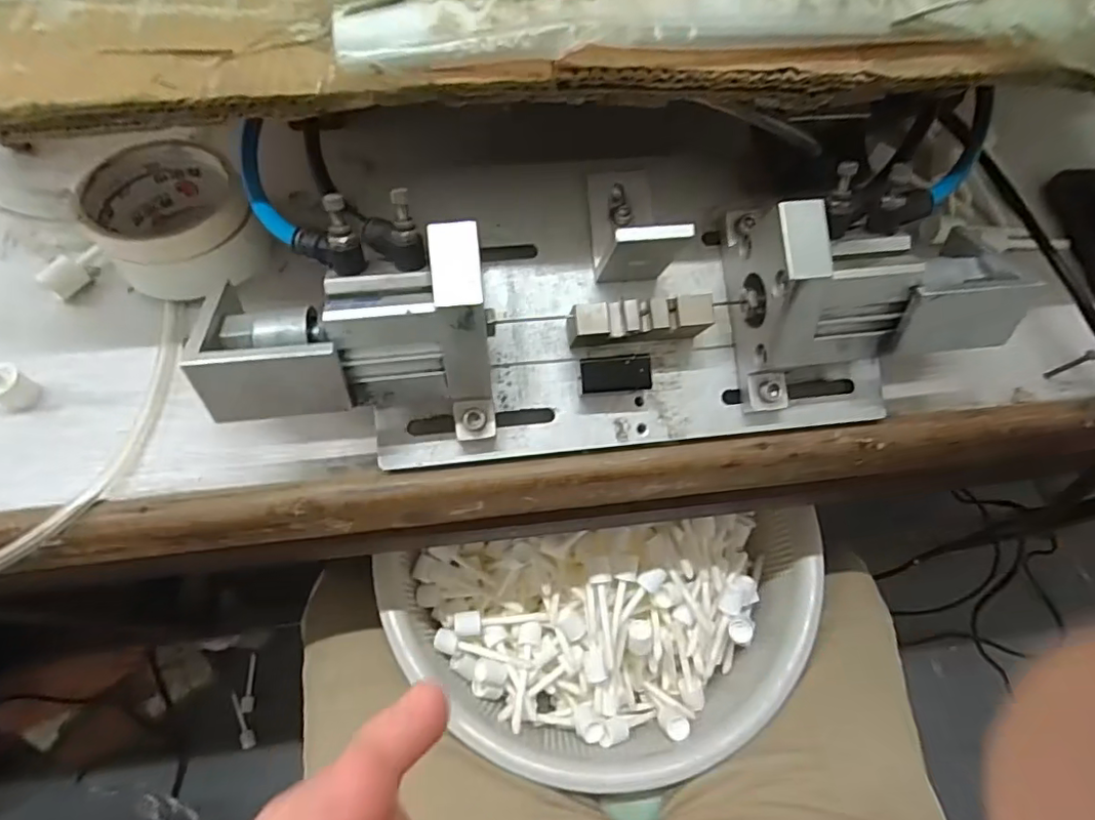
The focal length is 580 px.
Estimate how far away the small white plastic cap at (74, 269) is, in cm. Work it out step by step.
Edges: (46, 289), (100, 248)
Real size ≈ 4.1 cm
Size in the image = √((100 − 46)² + (289 − 248)²) = 68 px
Distance from the camera = focal length × real size ÷ size in the image = 580 × 4.1 ÷ 68 = 35.0 cm
